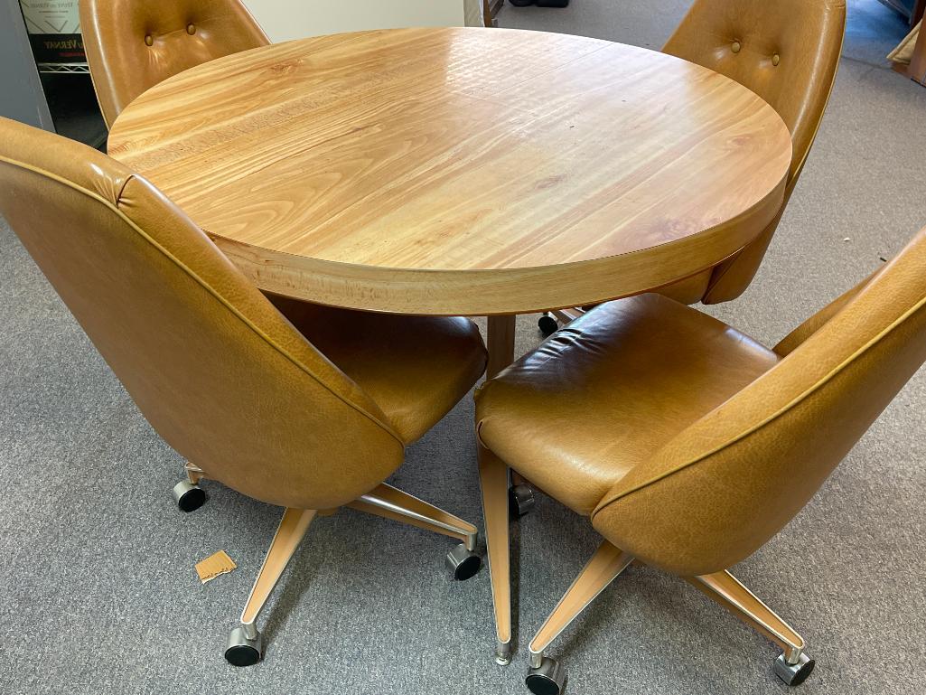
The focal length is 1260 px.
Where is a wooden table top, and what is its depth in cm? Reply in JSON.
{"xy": [461, 168], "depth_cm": 179.0}
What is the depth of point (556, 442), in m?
1.749
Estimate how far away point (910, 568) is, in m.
2.101
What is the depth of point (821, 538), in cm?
215.7
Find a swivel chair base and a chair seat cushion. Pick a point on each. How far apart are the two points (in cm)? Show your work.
Swivel chair base: pixel (295, 533), depth: about 199.4 cm
Chair seat cushion: pixel (612, 394), depth: about 181.4 cm
Difference in the image plane: about 53.1 cm
Depth difference = 199.4 - 181.4 = 18.0 cm
Straight-line distance = sqrt(difference in the image plane^2 + depth difference^2) = sqrt(53.1^2 + 18.0^2) = 56.1 cm
